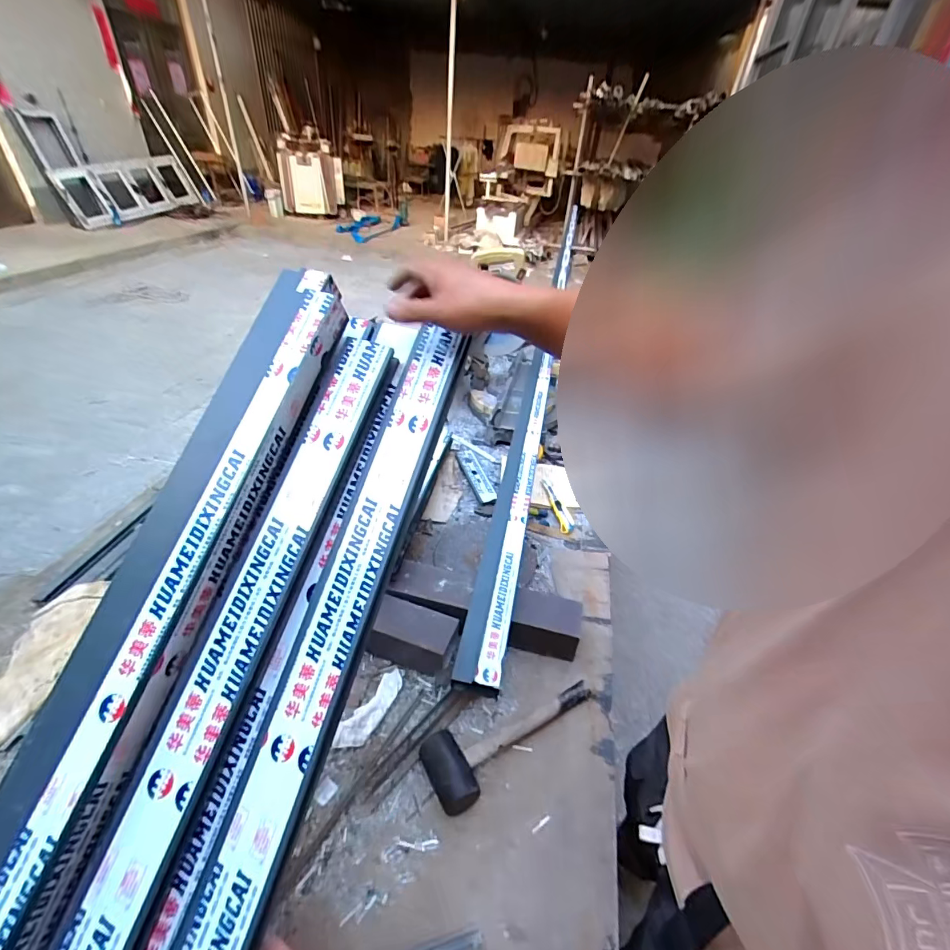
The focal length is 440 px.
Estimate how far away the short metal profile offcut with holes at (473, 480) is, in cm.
126.1
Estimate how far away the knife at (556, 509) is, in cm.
118.0
